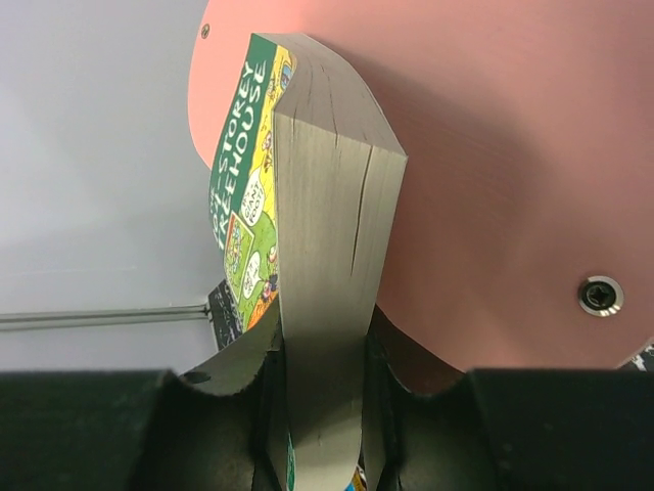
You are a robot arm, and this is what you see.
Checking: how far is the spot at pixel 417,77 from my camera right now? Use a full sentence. The camera sees the spot at pixel 417,77 at a depth of 18.0 cm.
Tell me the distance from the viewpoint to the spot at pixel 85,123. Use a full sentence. From the lens, the spot at pixel 85,123 is about 49.1 cm away.
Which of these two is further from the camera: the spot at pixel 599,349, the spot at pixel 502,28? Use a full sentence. In terms of distance to the camera, between the spot at pixel 599,349 and the spot at pixel 502,28 the larger belongs to the spot at pixel 502,28.
